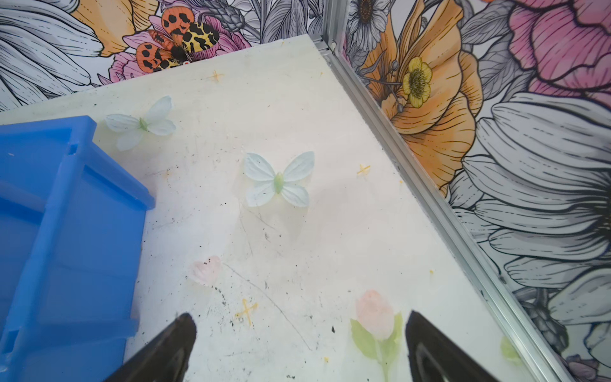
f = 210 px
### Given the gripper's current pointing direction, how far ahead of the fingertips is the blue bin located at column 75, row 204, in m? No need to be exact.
0.10

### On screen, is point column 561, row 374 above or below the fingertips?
below

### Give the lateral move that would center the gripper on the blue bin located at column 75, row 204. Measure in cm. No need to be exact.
19 left

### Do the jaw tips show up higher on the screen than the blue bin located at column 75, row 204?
no

